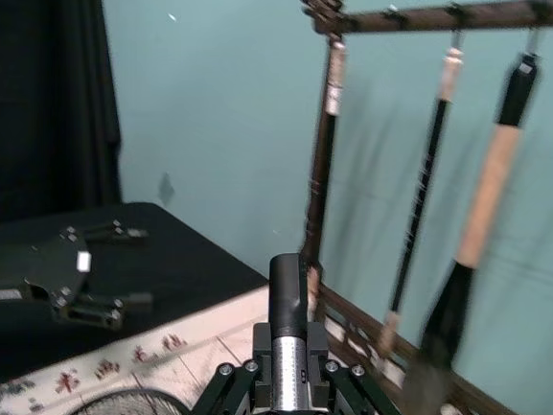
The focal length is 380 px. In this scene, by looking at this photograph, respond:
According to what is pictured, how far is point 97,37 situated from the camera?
2.772 ft

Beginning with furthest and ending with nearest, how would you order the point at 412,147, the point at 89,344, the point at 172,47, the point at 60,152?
the point at 60,152 > the point at 172,47 > the point at 89,344 > the point at 412,147

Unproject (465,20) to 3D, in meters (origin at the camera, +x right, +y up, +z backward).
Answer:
(0.106, 0.105, -0.214)

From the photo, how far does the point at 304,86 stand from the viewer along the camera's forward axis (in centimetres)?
47.1

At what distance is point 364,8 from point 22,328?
51.6 cm

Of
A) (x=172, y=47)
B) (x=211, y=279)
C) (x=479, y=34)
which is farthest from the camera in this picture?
(x=172, y=47)

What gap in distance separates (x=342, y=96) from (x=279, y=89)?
106 mm

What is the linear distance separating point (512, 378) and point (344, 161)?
0.270 m

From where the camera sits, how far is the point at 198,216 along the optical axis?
2.351 ft

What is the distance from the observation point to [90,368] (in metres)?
0.381

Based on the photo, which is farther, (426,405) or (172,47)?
(172,47)

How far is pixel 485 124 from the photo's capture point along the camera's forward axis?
0.325 m

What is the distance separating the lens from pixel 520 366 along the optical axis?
33.6 cm

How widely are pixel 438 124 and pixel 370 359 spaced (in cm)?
20.8

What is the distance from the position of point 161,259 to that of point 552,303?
1.671ft

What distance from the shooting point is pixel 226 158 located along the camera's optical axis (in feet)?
2.025

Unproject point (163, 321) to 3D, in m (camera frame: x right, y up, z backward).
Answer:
(-0.140, -0.141, -0.460)

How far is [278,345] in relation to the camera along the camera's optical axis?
0.511 feet

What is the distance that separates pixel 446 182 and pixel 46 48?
2.795ft

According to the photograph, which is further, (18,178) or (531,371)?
(18,178)

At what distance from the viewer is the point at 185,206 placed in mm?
747

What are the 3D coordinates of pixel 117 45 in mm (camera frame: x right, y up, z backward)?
(-353, 360, -834)

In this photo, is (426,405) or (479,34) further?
(479,34)
